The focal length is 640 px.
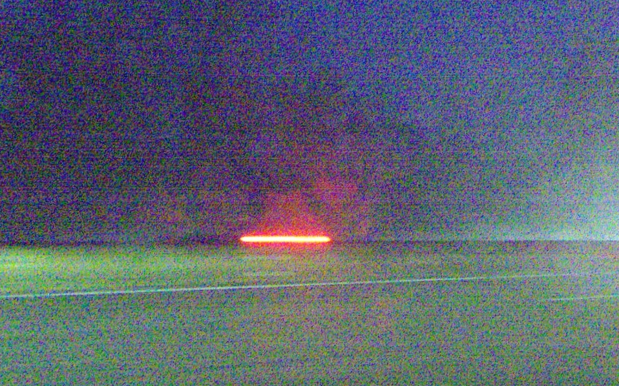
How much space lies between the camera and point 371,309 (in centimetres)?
954

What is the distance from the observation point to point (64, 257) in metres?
13.1

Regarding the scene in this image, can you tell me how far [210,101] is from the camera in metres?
68.7

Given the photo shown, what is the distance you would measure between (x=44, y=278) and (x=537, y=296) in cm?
908

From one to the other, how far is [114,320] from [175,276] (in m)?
4.57

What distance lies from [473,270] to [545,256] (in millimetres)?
2684

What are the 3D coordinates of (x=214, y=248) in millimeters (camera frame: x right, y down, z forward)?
(-1952, 1146, 14115)

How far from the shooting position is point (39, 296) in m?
11.4

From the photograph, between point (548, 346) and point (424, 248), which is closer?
point (548, 346)

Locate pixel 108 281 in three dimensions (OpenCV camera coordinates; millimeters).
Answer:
(-3788, 1650, 13189)

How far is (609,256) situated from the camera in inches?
711

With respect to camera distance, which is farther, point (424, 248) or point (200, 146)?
point (200, 146)

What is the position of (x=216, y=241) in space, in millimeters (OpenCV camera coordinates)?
(-2320, 1214, 17120)

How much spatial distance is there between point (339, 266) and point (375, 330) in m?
6.88

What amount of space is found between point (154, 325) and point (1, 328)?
1.77 meters

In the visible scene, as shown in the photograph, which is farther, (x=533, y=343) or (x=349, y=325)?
(x=349, y=325)

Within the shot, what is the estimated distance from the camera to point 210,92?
6838cm

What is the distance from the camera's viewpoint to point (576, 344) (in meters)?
6.93

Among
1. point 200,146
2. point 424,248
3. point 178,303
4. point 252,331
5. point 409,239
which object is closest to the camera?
point 252,331

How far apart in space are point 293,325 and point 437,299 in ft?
10.2

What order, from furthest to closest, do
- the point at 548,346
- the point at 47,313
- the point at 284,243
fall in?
the point at 284,243
the point at 47,313
the point at 548,346

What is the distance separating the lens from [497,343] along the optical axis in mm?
7155

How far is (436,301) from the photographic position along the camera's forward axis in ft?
33.3
